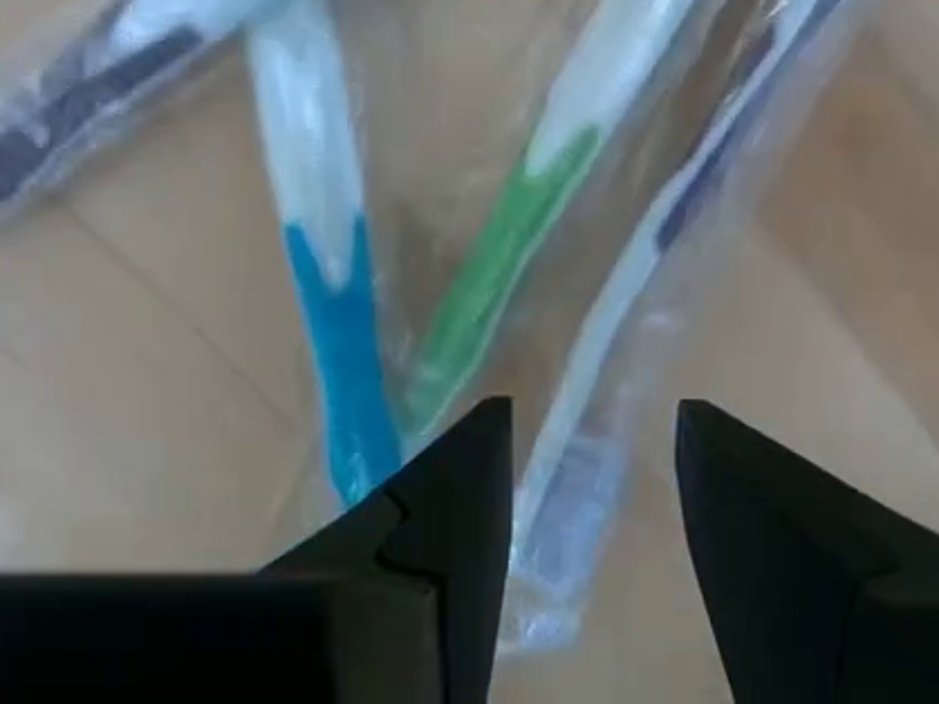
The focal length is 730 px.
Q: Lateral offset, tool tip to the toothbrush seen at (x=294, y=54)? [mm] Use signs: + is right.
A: -45
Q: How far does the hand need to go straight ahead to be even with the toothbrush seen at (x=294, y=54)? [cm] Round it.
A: 2
